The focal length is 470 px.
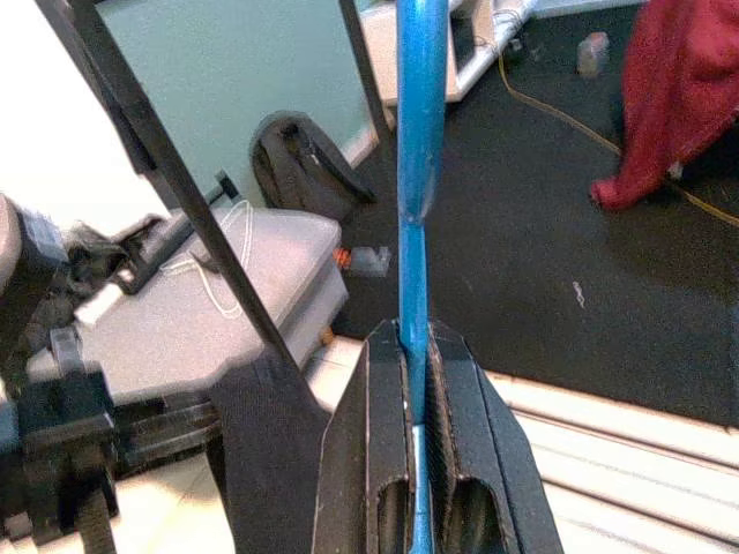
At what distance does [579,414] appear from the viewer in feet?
2.945

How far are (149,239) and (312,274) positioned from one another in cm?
44.0

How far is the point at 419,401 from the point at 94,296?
3.342ft

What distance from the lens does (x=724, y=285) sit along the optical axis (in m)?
0.995

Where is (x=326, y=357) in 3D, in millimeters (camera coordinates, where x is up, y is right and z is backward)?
(-222, -107, -1199)

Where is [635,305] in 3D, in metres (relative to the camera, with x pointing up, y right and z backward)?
(-0.076, 0.591, -1.023)

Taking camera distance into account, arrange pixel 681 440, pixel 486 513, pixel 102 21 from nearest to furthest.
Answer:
pixel 486 513 < pixel 102 21 < pixel 681 440

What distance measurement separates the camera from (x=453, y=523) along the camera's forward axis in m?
0.068

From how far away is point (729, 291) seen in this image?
983 mm

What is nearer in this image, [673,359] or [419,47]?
[419,47]

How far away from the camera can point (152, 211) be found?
47.01 inches

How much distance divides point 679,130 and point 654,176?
0.447 ft

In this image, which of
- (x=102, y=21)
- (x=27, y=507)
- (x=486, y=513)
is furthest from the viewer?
(x=102, y=21)

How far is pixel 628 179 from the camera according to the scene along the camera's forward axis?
1.215 metres

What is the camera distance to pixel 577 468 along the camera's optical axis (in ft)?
2.727

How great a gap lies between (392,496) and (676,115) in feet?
4.208

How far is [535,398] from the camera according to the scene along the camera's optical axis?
0.943m

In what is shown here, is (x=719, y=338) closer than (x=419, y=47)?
No

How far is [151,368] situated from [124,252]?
33.0 cm

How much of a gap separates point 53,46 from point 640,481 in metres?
1.390

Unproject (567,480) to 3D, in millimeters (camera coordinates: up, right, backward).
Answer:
(-371, 353, -819)

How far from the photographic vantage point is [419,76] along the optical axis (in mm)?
71

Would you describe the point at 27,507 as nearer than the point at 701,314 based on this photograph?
Yes
